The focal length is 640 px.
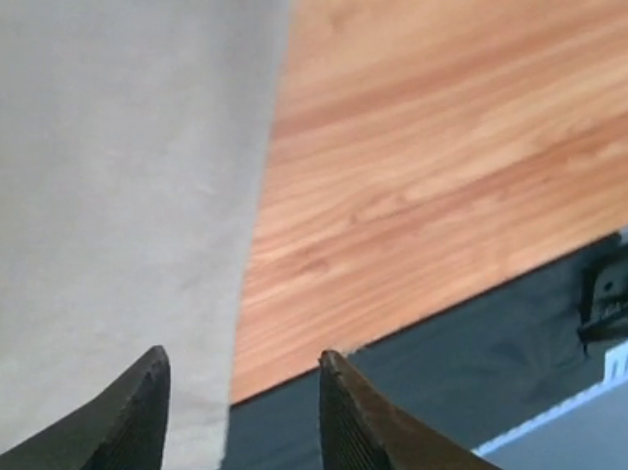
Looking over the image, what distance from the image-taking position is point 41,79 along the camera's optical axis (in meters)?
0.20

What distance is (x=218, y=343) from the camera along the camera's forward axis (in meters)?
0.29

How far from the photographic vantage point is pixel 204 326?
0.28m

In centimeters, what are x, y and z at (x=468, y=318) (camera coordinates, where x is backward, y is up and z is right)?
(-35.5, -4.6, 8.3)

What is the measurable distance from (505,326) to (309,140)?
17.9cm

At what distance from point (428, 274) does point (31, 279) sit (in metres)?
0.19

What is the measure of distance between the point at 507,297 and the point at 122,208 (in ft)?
0.73

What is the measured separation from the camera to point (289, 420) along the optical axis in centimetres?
32.4

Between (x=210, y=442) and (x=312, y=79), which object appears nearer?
(x=312, y=79)

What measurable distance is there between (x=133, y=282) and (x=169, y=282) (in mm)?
15

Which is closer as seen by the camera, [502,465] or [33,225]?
[33,225]

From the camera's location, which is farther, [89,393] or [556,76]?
[556,76]

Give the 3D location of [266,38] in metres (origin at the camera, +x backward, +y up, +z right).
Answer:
(-0.237, 0.071, -0.018)

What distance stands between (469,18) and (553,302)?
0.600 feet

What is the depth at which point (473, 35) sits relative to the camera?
0.920 ft

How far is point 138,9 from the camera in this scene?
0.695 feet

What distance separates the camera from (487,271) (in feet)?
1.14

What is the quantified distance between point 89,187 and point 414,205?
149 mm

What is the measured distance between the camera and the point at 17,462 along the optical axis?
0.253ft

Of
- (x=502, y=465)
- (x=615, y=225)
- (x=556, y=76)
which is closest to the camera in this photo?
(x=556, y=76)

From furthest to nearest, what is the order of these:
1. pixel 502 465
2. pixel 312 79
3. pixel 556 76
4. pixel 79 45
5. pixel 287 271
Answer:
1. pixel 502 465
2. pixel 556 76
3. pixel 287 271
4. pixel 312 79
5. pixel 79 45

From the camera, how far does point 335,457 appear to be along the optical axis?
0.384 feet

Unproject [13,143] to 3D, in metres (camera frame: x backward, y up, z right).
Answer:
(-0.209, 0.031, -0.102)
